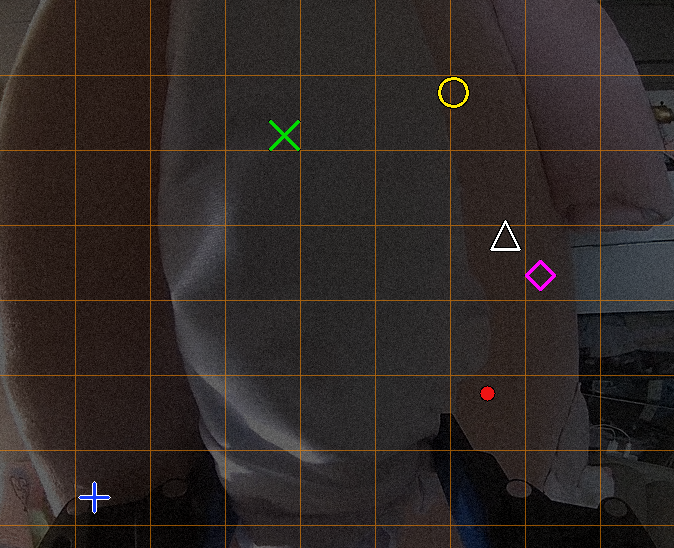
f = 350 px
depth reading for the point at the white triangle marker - 35.9 centimetres
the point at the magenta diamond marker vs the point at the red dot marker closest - the point at the red dot marker
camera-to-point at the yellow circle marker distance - 30.1 centimetres
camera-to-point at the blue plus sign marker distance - 6.1 centimetres
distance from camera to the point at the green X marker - 7.4 centimetres
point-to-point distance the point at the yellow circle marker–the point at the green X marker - 30.0 centimetres
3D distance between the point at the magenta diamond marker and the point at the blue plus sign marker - 59.7 centimetres
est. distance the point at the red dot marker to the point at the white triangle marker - 18.2 centimetres
